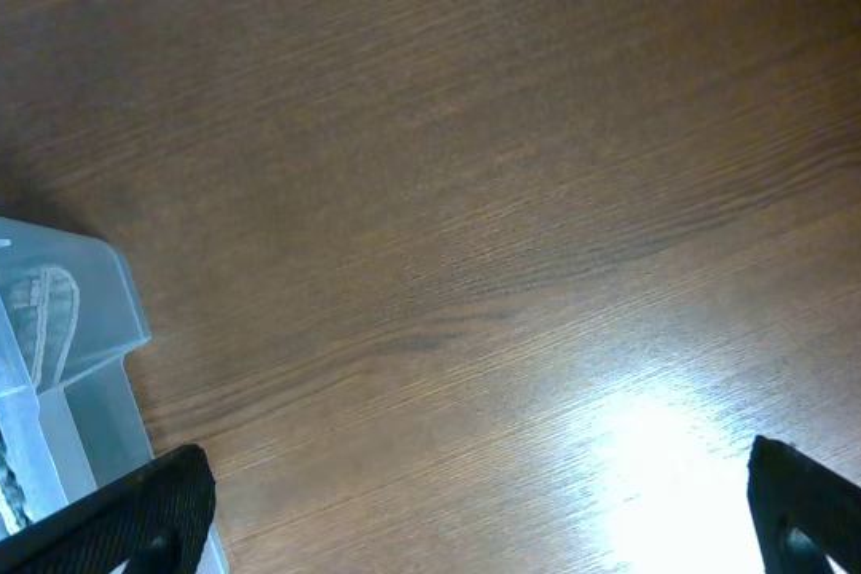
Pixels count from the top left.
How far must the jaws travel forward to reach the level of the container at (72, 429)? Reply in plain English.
In the gripper's forward direction, the gap from the tips to the container at (72, 429) measures 0.09 metres.
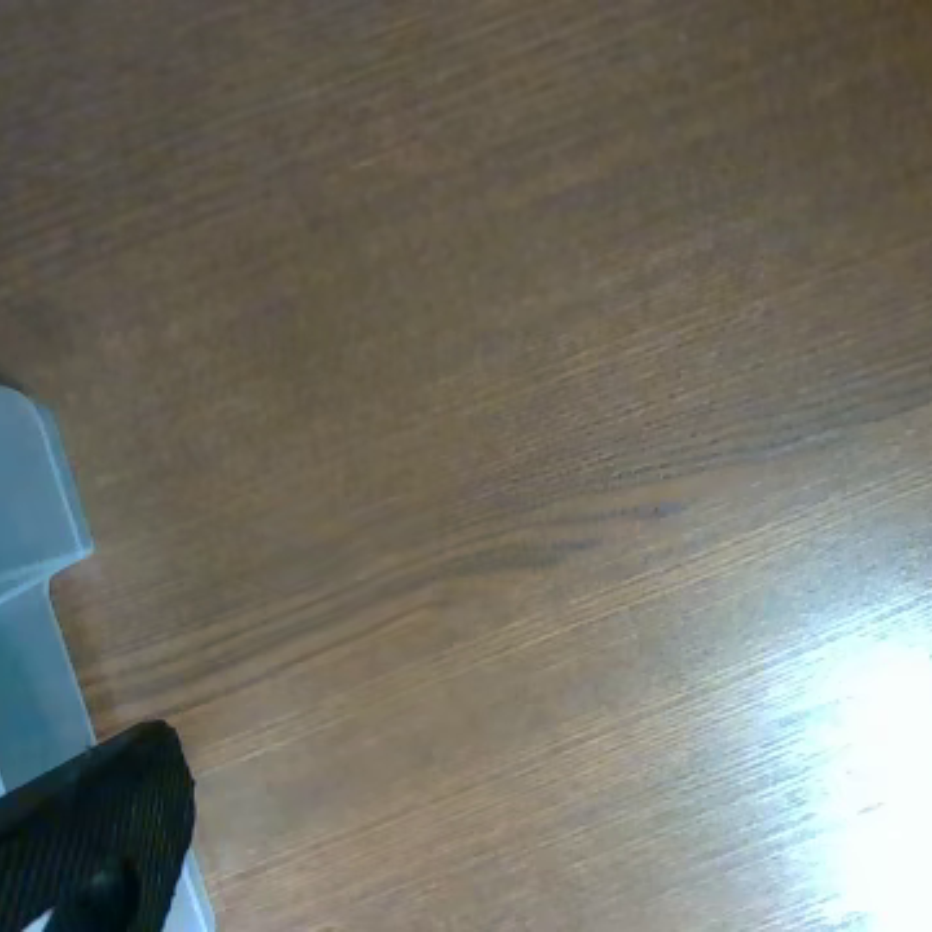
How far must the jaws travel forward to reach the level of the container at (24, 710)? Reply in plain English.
In the gripper's forward direction, the gap from the tips to the container at (24, 710) measures 0.16 metres.
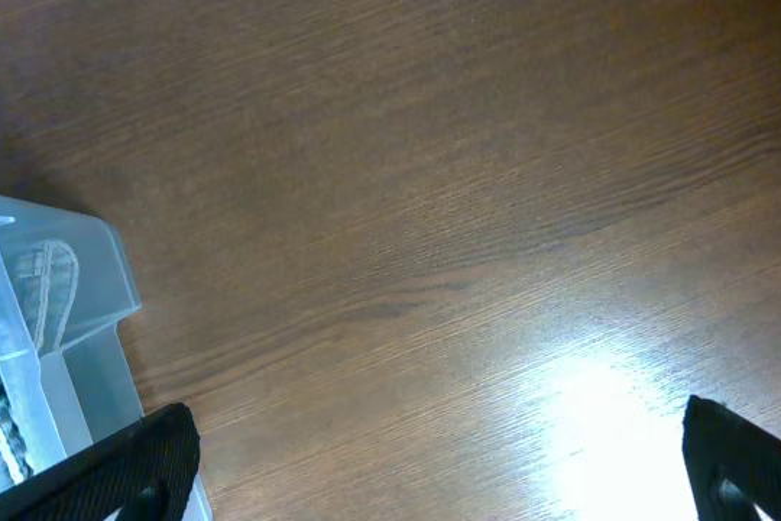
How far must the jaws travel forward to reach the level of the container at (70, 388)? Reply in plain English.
In the gripper's forward direction, the gap from the tips to the container at (70, 388) measures 0.09 metres.
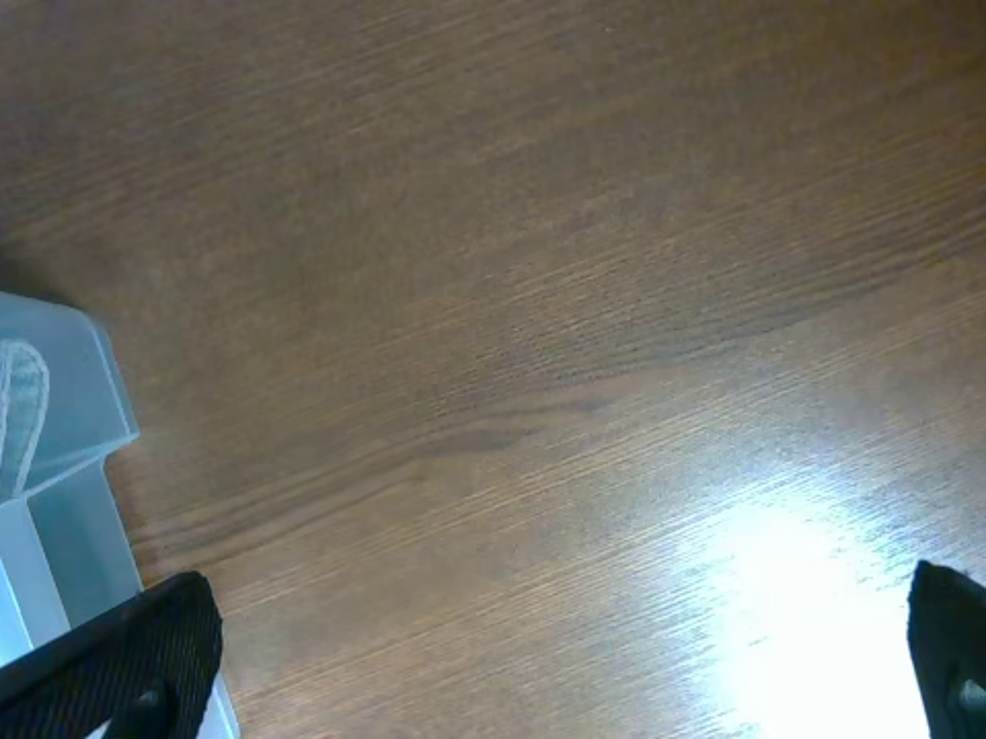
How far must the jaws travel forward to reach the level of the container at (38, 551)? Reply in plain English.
In the gripper's forward direction, the gap from the tips to the container at (38, 551) measures 0.09 metres.
